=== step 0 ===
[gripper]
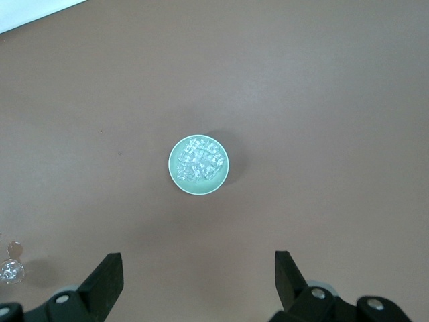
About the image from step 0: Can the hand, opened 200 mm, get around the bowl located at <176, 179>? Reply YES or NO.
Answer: YES.
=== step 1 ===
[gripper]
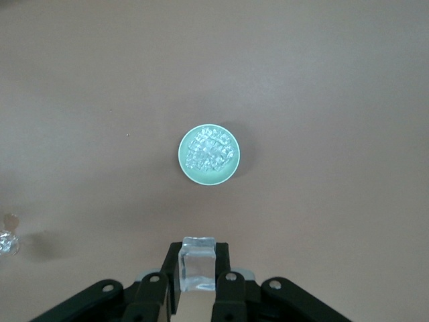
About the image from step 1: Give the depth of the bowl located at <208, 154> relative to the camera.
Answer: 585 mm.
